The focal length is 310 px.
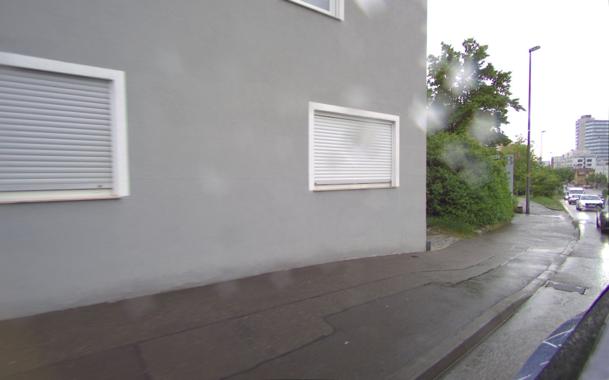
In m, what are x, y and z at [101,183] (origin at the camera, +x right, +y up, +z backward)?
(-2.16, 0.03, -3.42)

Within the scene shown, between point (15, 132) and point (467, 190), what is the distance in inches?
428

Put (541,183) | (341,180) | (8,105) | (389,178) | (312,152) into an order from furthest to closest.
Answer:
(541,183) > (389,178) > (341,180) > (312,152) > (8,105)

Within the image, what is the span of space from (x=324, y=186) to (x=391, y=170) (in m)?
1.72

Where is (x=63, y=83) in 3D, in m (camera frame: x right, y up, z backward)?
(-2.41, 1.02, -3.21)

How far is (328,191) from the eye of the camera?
5244mm

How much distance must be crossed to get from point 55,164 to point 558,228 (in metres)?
14.9

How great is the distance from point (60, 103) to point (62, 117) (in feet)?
0.44

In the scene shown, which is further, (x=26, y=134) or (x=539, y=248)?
(x=539, y=248)

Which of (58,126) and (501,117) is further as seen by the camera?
(501,117)

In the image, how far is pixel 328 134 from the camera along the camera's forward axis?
5.32 m

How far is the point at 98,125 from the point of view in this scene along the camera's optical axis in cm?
340

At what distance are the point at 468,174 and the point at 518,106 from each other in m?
9.39

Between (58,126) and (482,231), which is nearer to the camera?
(58,126)

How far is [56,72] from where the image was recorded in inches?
125

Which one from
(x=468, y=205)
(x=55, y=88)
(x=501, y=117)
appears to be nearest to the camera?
(x=55, y=88)

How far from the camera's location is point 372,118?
5941 mm

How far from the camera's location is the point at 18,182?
3.04m

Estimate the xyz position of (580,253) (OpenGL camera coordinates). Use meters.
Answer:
(6.56, -1.52, -7.38)

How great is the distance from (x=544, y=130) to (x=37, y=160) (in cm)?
5802

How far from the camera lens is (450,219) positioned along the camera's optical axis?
985cm

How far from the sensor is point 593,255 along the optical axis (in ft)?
24.1

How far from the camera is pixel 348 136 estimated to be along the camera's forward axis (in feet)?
18.4
